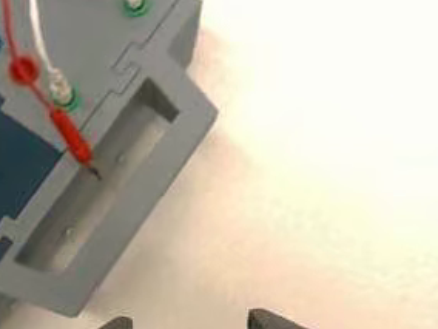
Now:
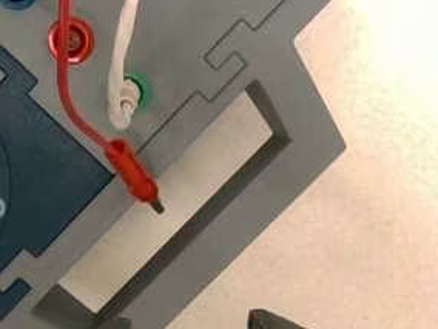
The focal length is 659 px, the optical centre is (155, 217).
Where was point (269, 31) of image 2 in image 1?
[150, 47]
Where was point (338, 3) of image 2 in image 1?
[220, 66]
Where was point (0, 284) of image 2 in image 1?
out of view
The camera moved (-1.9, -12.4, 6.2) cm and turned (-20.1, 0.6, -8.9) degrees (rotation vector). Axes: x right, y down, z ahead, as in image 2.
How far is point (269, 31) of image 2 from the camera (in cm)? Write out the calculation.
In image 1: (150, 47)
Lens distortion: small
Without the rotation = (150, 47) rotated by (20.1, -0.6, 8.9) degrees = (193, -235)
Disparity in y = -235 − 31 = -266 px
Pixels from centre = -235 − 217 = -452 px
Depth = (focal length × move down − pixels from centre × move ahead) ÷ disparity = (659 × (-12.4) − (-452) × 6.2) ÷ (-266) = (-8171.6 − (-2802.4)) ÷ (-266) = -5369.2 ÷ (-266) = 20.2 cm
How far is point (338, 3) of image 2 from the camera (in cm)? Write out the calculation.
In image 1: (220, 66)
Lens distortion: small
Without the rotation = (220, 66) rotated by (20.1, -0.6, 8.9) degrees = (269, -195)
Disparity in y = -195 − 3 = -198 px
Pixels from centre = -195 − 217 = -412 px
Depth = (focal length × move down − pixels from centre × move ahead) ÷ disparity = (659 × (-12.4) − (-412) × 6.2) ÷ (-198) = (-8171.6 − (-2554.4)) ÷ (-198) = -5617.2 ÷ (-198) = 28.4 cm
